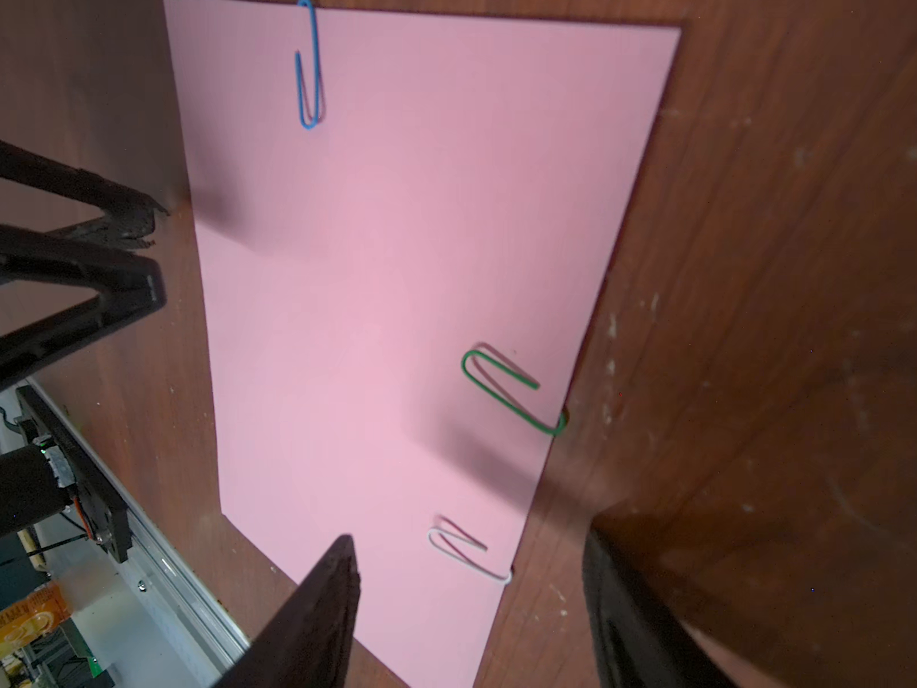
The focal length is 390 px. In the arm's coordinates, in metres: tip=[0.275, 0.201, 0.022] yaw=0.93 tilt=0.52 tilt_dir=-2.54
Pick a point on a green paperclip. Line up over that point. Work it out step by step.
Green paperclip: pixel (529, 383)
Where the gripper would land: (503, 515)
Error right in the image ≈ 0.006 m
Error up in the image ≈ 0.039 m
Image right, in the arm's axes = (cos(yaw), sin(yaw)) = (cos(0.93), sin(0.93)) = (0.598, 0.802)
Image up, in the arm's axes = (-sin(yaw), cos(yaw)) = (-0.802, 0.598)
Move = error right · image right + error up · image up = 0.006 · (0.598, 0.802) + 0.039 · (-0.802, 0.598) = (-0.028, 0.028) m
New position = tip + move = (0.275, 0.201) + (-0.028, 0.028) = (0.247, 0.229) m
Distance to move = √((-0.028)² + 0.028²) = 0.040 m
Already lined up (within 0.02 m)? 0.040 ≥ 0.02, so no
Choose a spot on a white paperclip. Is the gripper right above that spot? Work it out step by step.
White paperclip: pixel (461, 536)
Where the gripper would land: (503, 515)
Error right in the image ≈ -0.014 m
Error up in the image ≈ -0.013 m
Image right, in the arm's axes = (cos(yaw), sin(yaw)) = (cos(0.93), sin(0.93)) = (0.598, 0.802)
Image up, in the arm's axes = (-sin(yaw), cos(yaw)) = (-0.802, 0.598)
Move = error right · image right + error up · image up = -0.014 · (0.598, 0.802) + (-0.013) · (-0.802, 0.598) = (0.002, -0.019) m
New position = tip + move = (0.275, 0.201) + (0.002, -0.019) = (0.277, 0.182) m
Distance to move = √(0.002² + (-0.019)²) = 0.019 m
Lined up (within 0.02 m)? 0.019 < 0.02, so yes
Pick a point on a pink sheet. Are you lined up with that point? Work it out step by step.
Pink sheet: pixel (407, 233)
Where the gripper would land: (503, 515)
Error right in the image ≈ -0.030 m
Error up in the image ≈ 0.071 m
Image right, in the arm's axes = (cos(yaw), sin(yaw)) = (cos(0.93), sin(0.93)) = (0.598, 0.802)
Image up, in the arm's axes = (-sin(yaw), cos(yaw)) = (-0.802, 0.598)
Move = error right · image right + error up · image up = -0.030 · (0.598, 0.802) + 0.071 · (-0.802, 0.598) = (-0.075, 0.018) m
New position = tip + move = (0.275, 0.201) + (-0.075, 0.018) = (0.200, 0.219) m
Distance to move = √((-0.075)² + 0.018²) = 0.077 m
Lined up (within 0.02 m)? 0.077 ≥ 0.02, so no
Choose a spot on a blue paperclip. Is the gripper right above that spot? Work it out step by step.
Blue paperclip: pixel (312, 122)
Where the gripper would land: (503, 515)
Error right in the image ≈ -0.062 m
Error up in the image ≈ 0.098 m
Image right, in the arm's axes = (cos(yaw), sin(yaw)) = (cos(0.93), sin(0.93)) = (0.598, 0.802)
Image up, in the arm's axes = (-sin(yaw), cos(yaw)) = (-0.802, 0.598)
Move = error right · image right + error up · image up = -0.062 · (0.598, 0.802) + 0.098 · (-0.802, 0.598) = (-0.116, 0.009) m
New position = tip + move = (0.275, 0.201) + (-0.116, 0.009) = (0.159, 0.210) m
Distance to move = √((-0.116)² + 0.009²) = 0.116 m
Lined up (within 0.02 m)? 0.116 ≥ 0.02, so no
